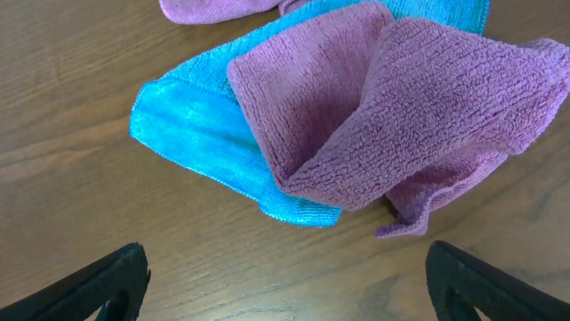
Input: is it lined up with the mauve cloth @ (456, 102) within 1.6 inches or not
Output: nope
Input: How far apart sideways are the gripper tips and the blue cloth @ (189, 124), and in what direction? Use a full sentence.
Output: Lining my fingers up with the blue cloth @ (189, 124) takes a sideways move of 3.1 inches left.
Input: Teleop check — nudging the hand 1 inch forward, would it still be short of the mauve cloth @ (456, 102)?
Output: yep
